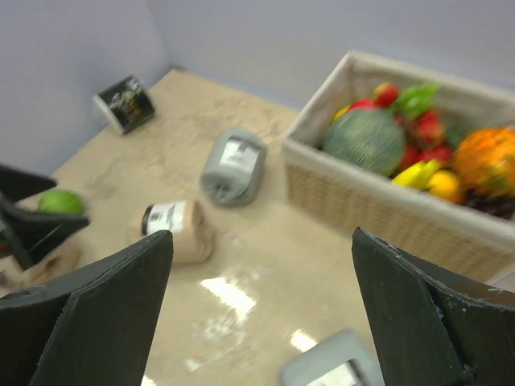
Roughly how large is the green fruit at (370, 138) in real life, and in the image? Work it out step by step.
Real size ≈ 11.2 cm
Opposite edges: (332, 123), (404, 151)
Apparent size = √((404 - 332)² + (151 - 123)²) = 77 px
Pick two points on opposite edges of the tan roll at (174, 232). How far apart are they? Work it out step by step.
Real size ≈ 15.4 cm
Opposite edges: (128, 232), (215, 232)
Apparent size = 215 - 128 = 87 px
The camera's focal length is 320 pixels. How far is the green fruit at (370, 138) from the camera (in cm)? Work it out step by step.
Distance from the camera = focal length · real size / apparent size = 320 · 11.2 / 77 = 46.5 cm
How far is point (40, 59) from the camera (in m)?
0.655
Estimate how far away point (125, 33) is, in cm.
78.8
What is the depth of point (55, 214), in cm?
34.4
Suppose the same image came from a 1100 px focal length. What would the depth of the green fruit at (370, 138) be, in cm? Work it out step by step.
Distance from the camera = focal length · real size / apparent size = 1100 · 11.2 / 77 = 160.0 cm
